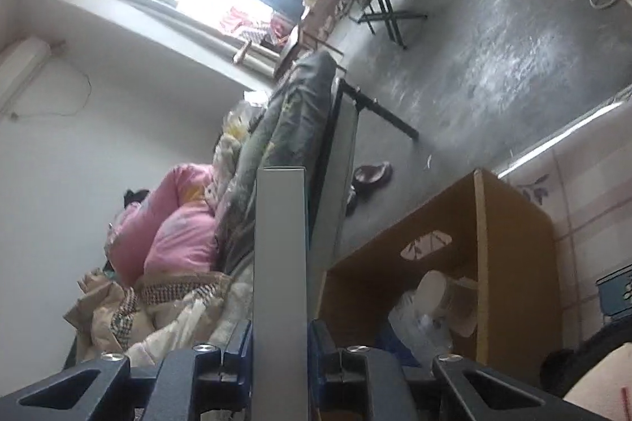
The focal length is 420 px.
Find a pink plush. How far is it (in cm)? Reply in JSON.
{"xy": [185, 183], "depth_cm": 136.1}
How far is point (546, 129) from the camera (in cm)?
90.3
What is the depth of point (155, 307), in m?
1.089
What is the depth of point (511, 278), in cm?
30.2
